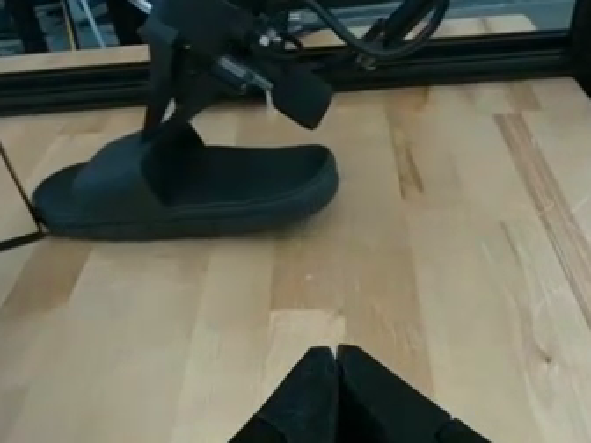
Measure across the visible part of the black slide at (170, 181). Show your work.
Real size ≈ 23.6 cm
Endpoints: (37, 189), (337, 173)
Size in the image = √((337 − 37)² + (189 − 173)²) = 300 px
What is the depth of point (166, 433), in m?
0.306
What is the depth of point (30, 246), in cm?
44.1
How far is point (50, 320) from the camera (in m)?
0.379
